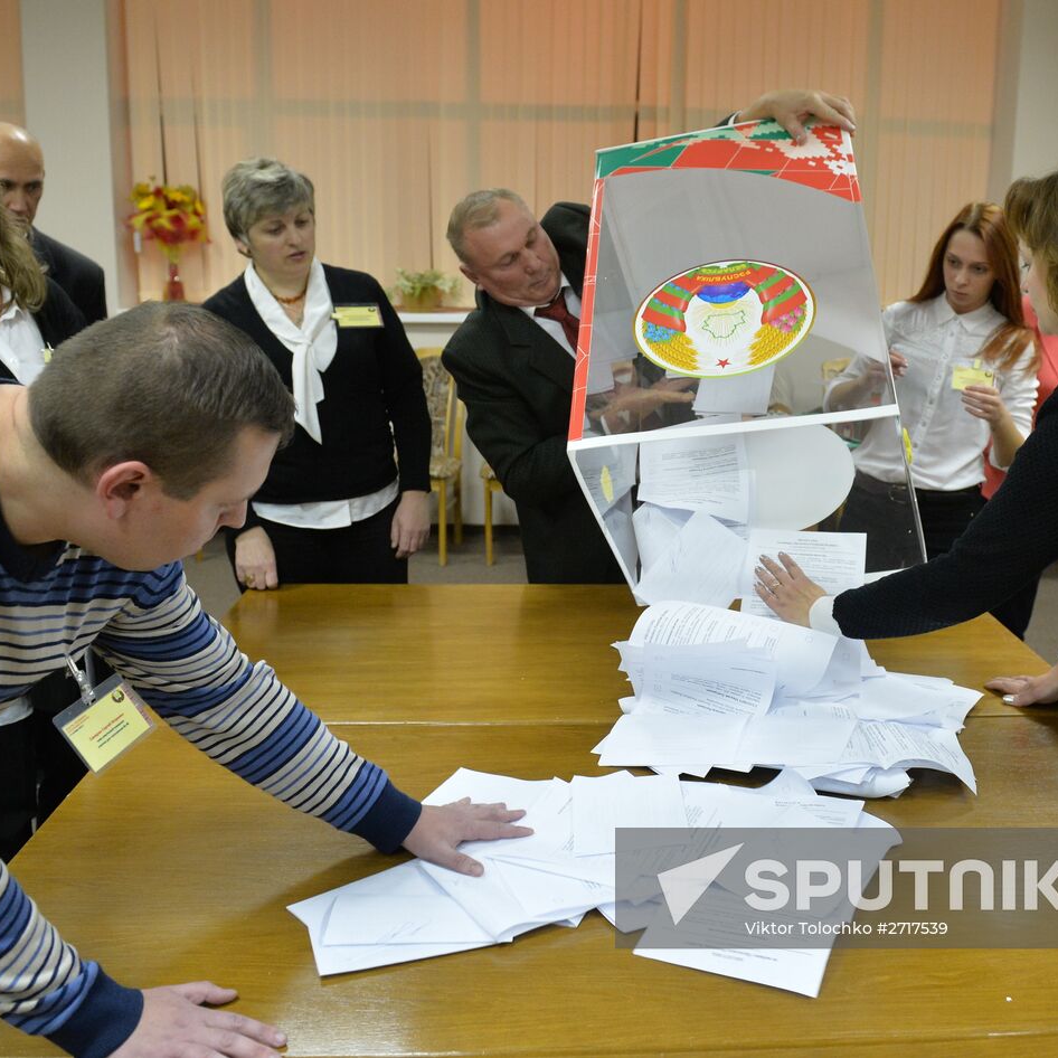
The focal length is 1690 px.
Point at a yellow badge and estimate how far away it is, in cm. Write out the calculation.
Pixel: (105, 724)
Edge pixels: (73, 747), (140, 700)
Apparent span = √((140 − 73)² + (747 − 700)²) = 82 px
Physical span ≈ 9.0 cm
Distance = focal length × physical span / apparent span = 1690 × 9.0 / 82 = 185.5 cm
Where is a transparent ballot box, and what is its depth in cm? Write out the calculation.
Pixel: (736, 367)
Edge pixels: (712, 132), (755, 606)
Apparent span = √((755 − 712)² + (606 − 132)²) = 476 px
Physical span ≈ 62.3 cm
Distance = focal length × physical span / apparent span = 1690 × 62.3 / 476 = 221.2 cm
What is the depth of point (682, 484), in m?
2.23
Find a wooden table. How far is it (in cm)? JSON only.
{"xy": [515, 653], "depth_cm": 231.8}
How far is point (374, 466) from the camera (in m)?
2.86
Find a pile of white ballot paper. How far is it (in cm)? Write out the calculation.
Pixel: (669, 735)
Edge pixels: (317, 955), (951, 682)
Apparent span = √((951 − 317)² + (955 − 682)²) = 690 px
Physical span ≈ 76.8 cm
Distance = focal length × physical span / apparent span = 1690 × 76.8 / 690 = 188.1 cm
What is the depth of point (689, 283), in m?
2.21
